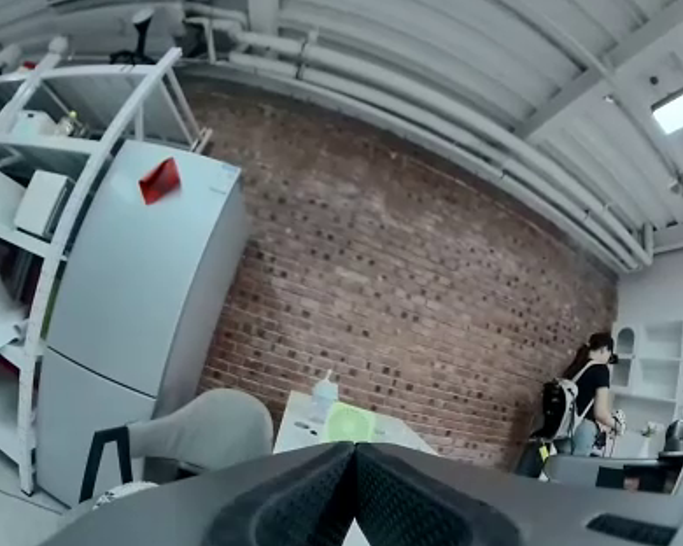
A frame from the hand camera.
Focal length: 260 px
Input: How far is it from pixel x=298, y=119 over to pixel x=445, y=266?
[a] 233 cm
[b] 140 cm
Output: [b] 140 cm
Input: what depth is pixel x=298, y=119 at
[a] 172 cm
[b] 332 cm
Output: [a] 172 cm
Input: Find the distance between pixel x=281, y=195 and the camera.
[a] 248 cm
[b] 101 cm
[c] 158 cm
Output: [c] 158 cm
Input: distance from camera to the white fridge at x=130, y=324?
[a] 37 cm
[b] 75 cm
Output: [b] 75 cm
